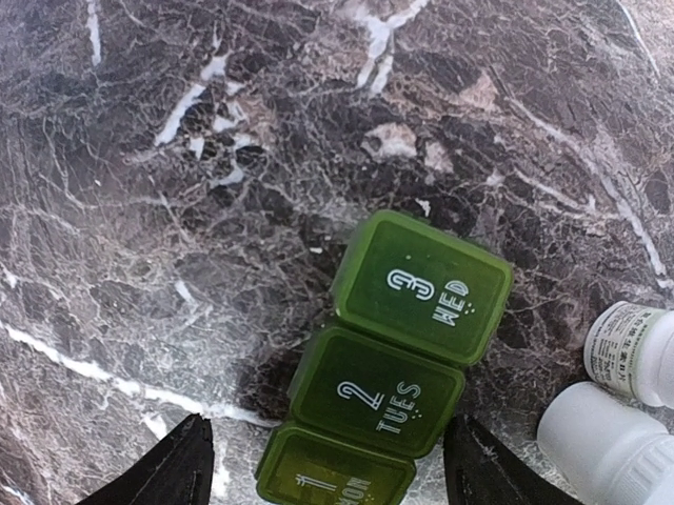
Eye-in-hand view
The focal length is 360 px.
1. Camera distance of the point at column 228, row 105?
11.1 centimeters.
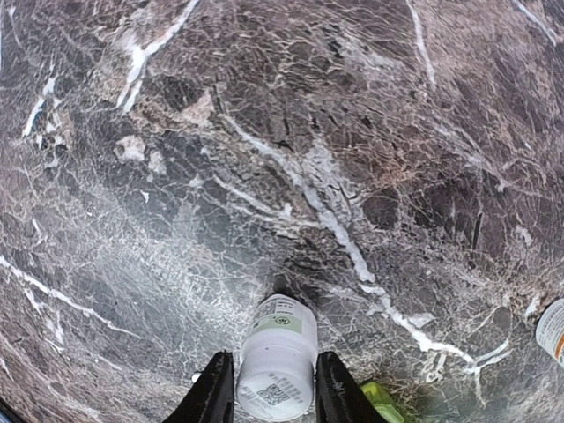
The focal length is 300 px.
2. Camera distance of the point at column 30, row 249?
14.1 centimeters.
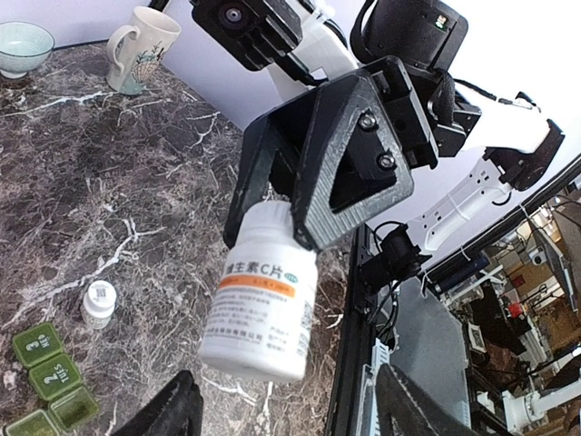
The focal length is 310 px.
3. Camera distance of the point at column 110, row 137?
39.3 centimeters.
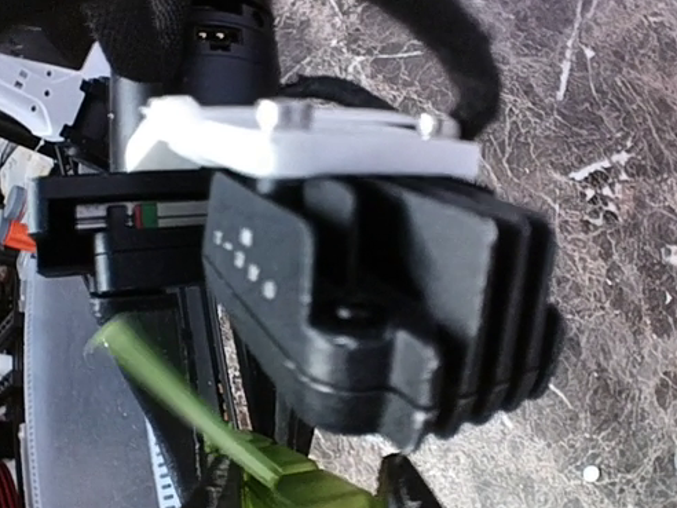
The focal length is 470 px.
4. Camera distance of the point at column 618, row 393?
21.4 centimeters.
